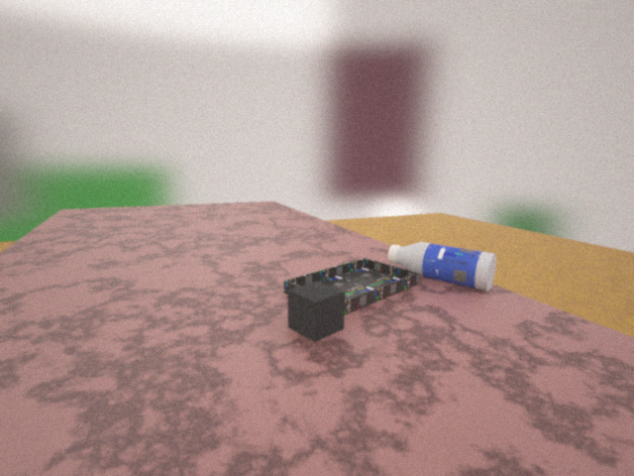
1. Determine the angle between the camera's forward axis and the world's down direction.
77°
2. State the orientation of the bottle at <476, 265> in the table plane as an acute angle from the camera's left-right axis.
37°
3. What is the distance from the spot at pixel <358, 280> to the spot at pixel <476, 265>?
6 inches
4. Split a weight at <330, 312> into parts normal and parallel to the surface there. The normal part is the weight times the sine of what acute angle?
0°
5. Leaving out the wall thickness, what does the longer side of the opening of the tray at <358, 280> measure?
6 inches
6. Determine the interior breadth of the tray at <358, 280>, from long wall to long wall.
4 inches
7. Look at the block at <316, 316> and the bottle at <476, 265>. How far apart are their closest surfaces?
8 inches
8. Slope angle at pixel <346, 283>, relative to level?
0°
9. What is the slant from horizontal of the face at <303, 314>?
90°
